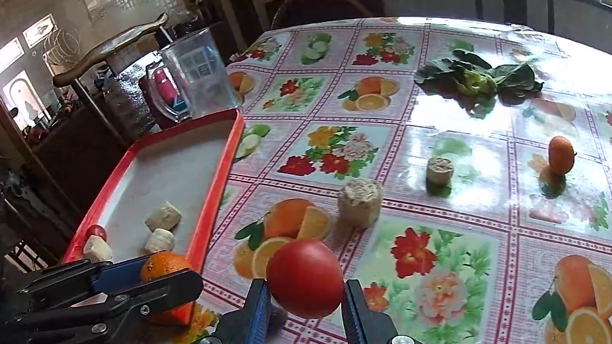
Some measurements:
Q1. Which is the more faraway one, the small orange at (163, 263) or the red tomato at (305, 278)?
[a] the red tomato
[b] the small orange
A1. [b]

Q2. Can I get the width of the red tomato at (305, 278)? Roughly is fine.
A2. 1 inch

